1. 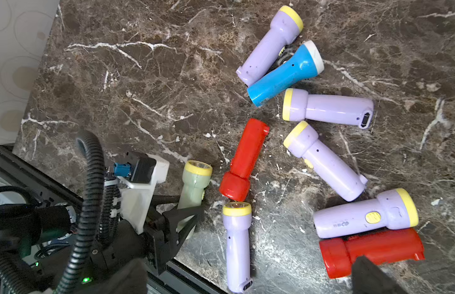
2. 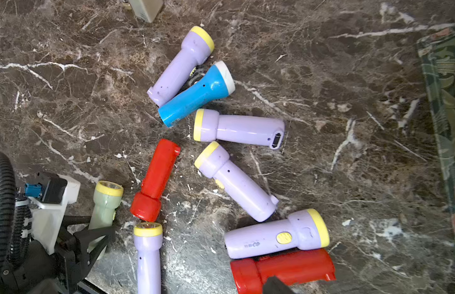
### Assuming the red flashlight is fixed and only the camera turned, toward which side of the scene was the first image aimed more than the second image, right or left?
left

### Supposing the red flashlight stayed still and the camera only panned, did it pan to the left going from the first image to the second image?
no

